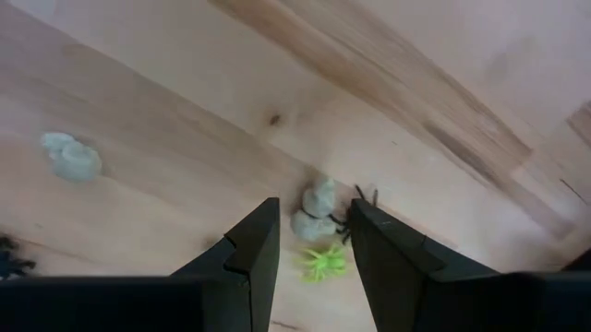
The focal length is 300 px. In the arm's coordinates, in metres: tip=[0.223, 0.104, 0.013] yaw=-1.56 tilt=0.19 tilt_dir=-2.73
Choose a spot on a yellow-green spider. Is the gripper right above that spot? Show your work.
Yellow-green spider: at (321, 263)
Spot straight below the gripper: (315, 185)
Error right in the picture ≈ 0.006 m
Error up in the picture ≈ -0.045 m
Picture right, in the arm's axes = (cos(yaw), sin(yaw)) = (cos(-1.56), sin(-1.56)) = (0.011, -1.000)
Picture up, in the arm's axes = (-sin(yaw), cos(yaw)) = (1.000, 0.011)
Move = error right × picture right + error up × picture up = 0.006 × (0.011, -1.000) + (-0.045) × (1.000, 0.011) = (-0.045, -0.006) m
Goal = tip + move = (0.223, 0.104) + (-0.045, -0.006) = (0.178, 0.098) m
Length of the move = √((-0.045)² + (-0.006)²) = 0.045 m
Lined up (within 0.02 m)? 0.045 ≥ 0.02, so no
